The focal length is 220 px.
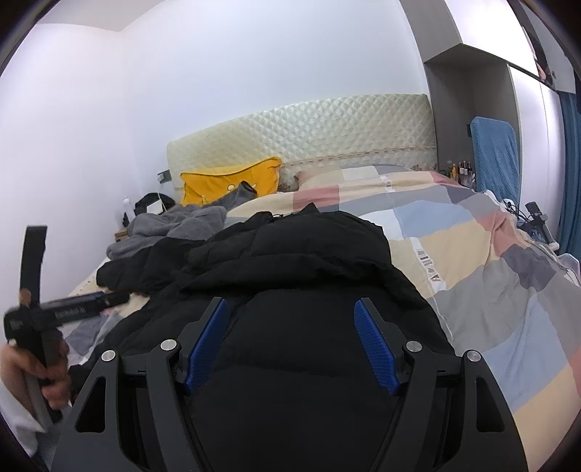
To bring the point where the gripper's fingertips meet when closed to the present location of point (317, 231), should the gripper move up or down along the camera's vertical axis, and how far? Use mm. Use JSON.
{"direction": "up", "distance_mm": 55}

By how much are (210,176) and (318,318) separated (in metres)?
1.160

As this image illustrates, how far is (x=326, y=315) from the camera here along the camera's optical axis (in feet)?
0.873

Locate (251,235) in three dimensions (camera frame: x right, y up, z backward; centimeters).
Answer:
(-7.4, 1.4, -44.9)

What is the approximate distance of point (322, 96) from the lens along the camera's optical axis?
43.28 inches

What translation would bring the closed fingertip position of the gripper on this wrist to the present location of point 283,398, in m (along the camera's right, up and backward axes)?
(-0.006, -0.097, -0.028)

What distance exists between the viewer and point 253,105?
1175 millimetres

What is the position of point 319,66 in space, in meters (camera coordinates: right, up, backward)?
(0.181, 1.049, -1.019)

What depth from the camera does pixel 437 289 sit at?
0.323 meters

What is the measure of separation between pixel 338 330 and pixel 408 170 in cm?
97.2

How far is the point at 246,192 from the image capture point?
1.032m

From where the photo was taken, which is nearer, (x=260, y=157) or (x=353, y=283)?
(x=353, y=283)

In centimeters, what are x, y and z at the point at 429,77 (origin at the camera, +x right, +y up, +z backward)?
(84.3, 98.9, -86.0)

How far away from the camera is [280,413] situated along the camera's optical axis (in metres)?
0.143

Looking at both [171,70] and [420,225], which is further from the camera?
[171,70]

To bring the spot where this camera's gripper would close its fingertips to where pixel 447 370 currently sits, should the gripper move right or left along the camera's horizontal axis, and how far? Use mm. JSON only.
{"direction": "right", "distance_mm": 57}

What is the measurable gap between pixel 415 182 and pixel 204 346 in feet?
3.152

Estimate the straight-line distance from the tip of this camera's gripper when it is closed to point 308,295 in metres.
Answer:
0.188

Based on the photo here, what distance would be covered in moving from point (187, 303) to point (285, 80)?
4.295 feet

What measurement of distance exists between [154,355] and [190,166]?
1471mm

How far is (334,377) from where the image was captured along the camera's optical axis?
174mm

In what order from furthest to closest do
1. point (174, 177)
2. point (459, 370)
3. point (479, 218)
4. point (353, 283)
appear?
1. point (174, 177)
2. point (479, 218)
3. point (353, 283)
4. point (459, 370)

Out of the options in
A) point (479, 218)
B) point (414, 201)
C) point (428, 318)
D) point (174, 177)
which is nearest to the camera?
point (428, 318)

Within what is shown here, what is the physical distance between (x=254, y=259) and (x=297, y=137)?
3.303 feet

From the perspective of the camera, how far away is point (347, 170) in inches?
40.38

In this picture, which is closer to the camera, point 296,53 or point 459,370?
point 459,370

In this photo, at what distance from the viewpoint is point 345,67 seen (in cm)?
99.6
